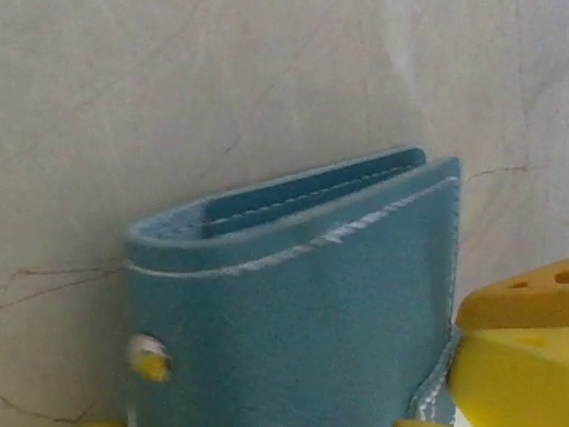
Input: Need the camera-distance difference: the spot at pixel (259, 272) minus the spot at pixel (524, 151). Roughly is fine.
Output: -0.09m
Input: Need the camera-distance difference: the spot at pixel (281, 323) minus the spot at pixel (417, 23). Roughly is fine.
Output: -0.04m
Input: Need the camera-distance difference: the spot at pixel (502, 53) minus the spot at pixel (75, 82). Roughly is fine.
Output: 0.07m
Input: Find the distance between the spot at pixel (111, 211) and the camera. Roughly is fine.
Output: 0.08m
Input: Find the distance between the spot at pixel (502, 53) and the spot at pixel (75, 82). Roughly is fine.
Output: 0.10m
